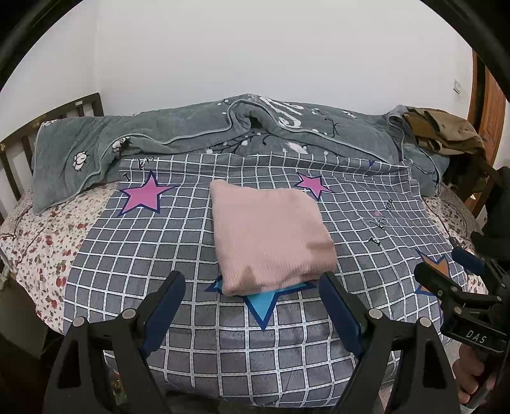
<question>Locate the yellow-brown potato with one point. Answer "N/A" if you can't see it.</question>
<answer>N/A</answer>
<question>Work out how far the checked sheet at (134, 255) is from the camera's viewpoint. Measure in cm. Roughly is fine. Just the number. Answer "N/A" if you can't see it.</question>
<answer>32</answer>
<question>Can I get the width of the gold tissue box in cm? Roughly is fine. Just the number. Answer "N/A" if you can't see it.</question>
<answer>N/A</answer>
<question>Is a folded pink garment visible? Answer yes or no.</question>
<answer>Yes</answer>
